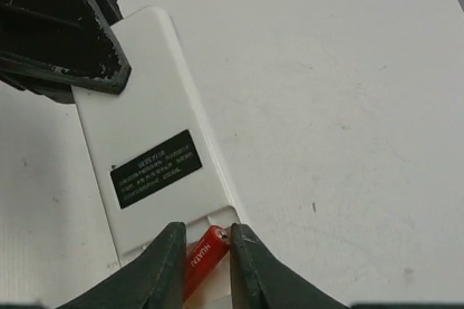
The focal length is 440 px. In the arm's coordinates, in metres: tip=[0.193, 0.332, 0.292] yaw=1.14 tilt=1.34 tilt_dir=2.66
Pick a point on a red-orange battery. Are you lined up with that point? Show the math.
Red-orange battery: at (211, 248)
Where the gripper would land if it went straight down: (202, 240)
Gap right in the picture: about 0.003 m
Gap up in the picture: about -0.003 m
Picture right, in the arm's axes = (cos(yaw), sin(yaw)) = (cos(1.14), sin(1.14)) = (0.418, 0.909)
Picture up, in the arm's axes = (-sin(yaw), cos(yaw)) = (-0.909, 0.418)
Move = gap right * picture right + gap up * picture up = 0.003 * (0.418, 0.909) + (-0.003) * (-0.909, 0.418) = (0.004, 0.001) m
New position = tip + move = (0.193, 0.332) + (0.004, 0.001) = (0.197, 0.333) m
Length of the move = sqrt(0.004^2 + 0.001^2) = 0.004 m
Lined up (within 0.02 m)? 0.004 < 0.02, so yes
